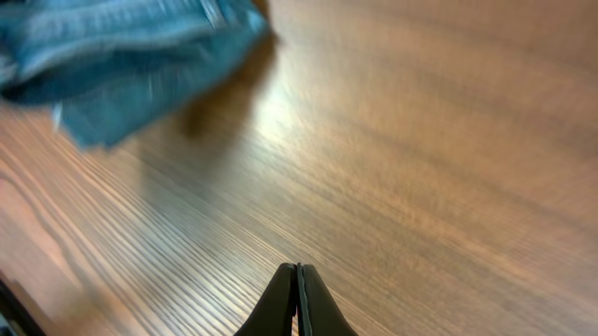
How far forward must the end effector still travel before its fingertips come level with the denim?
Approx. 19.1 cm.
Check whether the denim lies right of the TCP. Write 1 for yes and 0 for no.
0
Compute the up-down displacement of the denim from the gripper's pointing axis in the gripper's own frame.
Up 4.8 cm.
